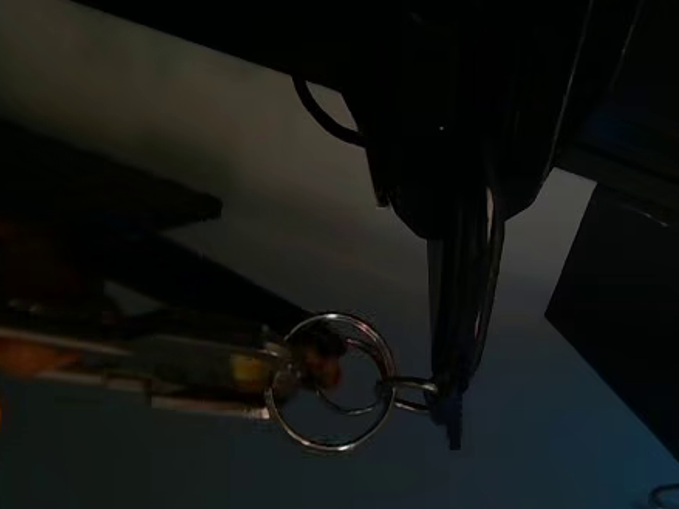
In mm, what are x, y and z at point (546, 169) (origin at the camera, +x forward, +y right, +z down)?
(78, 27, -11)

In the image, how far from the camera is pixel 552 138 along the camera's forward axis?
0.07 metres

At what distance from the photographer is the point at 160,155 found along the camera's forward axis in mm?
937

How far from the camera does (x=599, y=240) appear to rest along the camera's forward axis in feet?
2.95

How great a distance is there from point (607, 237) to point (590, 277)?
66mm

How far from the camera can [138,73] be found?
0.93 m

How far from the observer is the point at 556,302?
3.031 feet

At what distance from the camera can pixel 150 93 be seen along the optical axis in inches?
36.63

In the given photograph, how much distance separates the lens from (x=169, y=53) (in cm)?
91.9

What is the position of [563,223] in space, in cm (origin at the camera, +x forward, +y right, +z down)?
(90.6, 33.9, -4.6)

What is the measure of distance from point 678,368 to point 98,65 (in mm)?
954

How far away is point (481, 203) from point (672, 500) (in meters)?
0.38

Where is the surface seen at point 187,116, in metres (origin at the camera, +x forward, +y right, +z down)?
(0.924, -0.216, -0.196)

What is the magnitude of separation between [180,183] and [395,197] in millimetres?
852

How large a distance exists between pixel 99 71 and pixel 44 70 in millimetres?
86

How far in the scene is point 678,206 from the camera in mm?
854

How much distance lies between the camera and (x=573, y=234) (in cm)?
90.6
